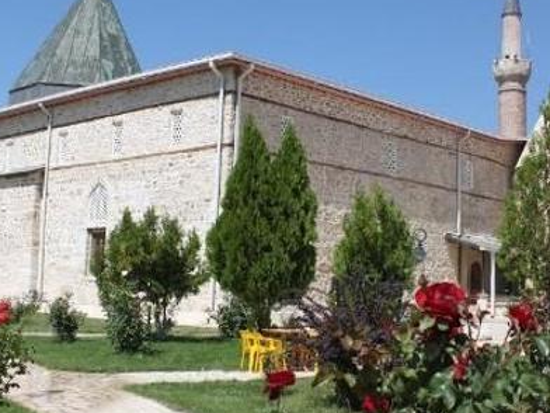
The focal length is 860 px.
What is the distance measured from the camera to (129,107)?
73.3 feet

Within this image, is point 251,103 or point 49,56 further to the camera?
point 49,56

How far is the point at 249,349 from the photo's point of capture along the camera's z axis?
1193cm

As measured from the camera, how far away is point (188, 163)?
20.5 meters

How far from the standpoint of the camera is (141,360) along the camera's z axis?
12.4 meters

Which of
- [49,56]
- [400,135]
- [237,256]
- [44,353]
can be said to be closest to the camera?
[44,353]

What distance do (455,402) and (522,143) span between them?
28513 mm

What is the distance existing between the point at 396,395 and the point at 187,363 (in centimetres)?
1010

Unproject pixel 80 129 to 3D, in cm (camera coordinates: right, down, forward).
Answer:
(-527, -208, 2375)

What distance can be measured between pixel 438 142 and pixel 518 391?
2389 centimetres

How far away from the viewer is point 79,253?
921 inches

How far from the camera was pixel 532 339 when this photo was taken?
277 centimetres

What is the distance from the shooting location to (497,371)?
95.1 inches

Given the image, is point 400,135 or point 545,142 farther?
point 400,135

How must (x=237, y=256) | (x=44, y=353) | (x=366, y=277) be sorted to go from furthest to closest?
(x=237, y=256) → (x=44, y=353) → (x=366, y=277)

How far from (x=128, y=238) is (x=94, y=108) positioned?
8.83 metres

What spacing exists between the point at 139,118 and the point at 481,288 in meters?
12.7

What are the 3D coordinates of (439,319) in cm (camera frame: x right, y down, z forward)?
(47, 32, 246)

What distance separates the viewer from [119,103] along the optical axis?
74.2 feet

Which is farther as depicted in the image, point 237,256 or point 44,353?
point 237,256

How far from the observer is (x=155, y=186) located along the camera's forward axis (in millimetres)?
21321

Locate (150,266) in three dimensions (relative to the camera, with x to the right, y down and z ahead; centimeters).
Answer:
(-220, 106, 1549)

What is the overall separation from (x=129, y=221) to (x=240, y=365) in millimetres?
4781
